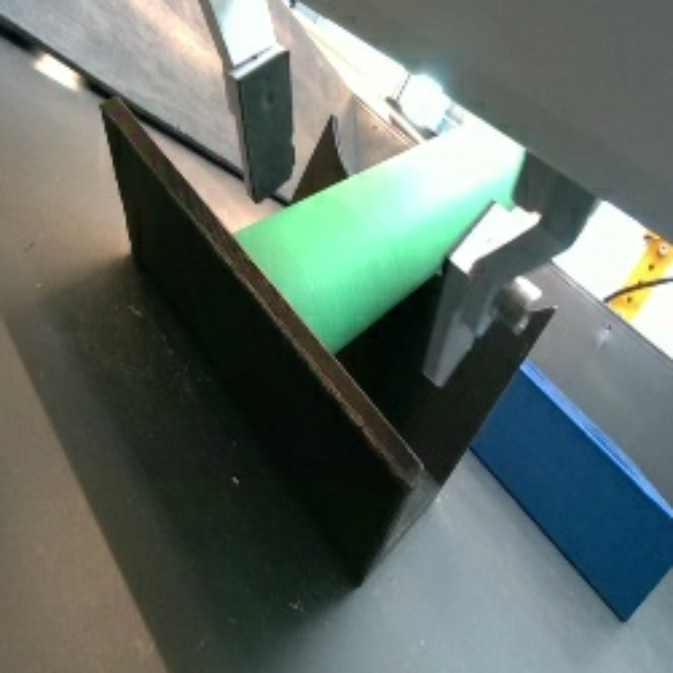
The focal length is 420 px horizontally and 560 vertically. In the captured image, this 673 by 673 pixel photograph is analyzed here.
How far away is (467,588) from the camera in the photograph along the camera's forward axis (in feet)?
0.479

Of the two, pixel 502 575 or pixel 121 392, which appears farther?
pixel 502 575

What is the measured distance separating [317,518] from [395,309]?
90 mm

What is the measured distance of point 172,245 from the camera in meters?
0.118

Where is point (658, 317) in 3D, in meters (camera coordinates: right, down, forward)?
(1.067, -0.047, 1.398)

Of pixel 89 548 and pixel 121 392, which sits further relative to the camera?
pixel 121 392

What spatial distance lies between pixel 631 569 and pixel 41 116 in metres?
0.345

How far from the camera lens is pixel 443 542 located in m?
0.158

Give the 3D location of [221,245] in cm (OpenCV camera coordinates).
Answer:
(-2.8, -1.6, 9.9)

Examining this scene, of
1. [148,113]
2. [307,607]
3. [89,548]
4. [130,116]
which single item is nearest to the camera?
[89,548]

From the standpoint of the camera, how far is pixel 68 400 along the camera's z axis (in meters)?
0.089

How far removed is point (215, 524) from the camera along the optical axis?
9.2 cm

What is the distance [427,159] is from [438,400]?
0.241ft

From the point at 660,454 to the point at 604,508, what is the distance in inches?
13.33

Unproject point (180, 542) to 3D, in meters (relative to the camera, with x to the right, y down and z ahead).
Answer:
(-0.031, 0.031, 0.083)

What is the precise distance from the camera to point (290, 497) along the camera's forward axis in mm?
116

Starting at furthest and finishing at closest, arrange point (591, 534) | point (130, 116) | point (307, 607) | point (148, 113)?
point (148, 113), point (591, 534), point (130, 116), point (307, 607)

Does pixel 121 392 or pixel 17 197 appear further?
pixel 17 197

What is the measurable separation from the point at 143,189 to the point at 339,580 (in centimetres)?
9.8

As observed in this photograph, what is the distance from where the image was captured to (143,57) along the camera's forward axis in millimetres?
310

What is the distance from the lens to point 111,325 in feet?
0.384

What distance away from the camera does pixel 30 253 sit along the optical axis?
0.380ft
